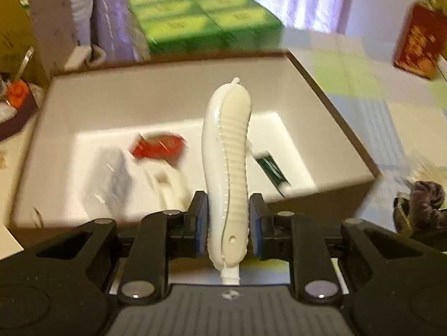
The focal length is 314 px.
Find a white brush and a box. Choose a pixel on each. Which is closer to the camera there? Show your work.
White brush: pixel (227, 149), depth ≈ 14.9 cm
Box: pixel (330, 115), depth ≈ 35.6 cm
Comparison: 14.9 < 35.6
Closer: white brush
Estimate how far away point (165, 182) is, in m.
0.37
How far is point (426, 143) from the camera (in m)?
0.48
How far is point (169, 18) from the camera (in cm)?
55.4
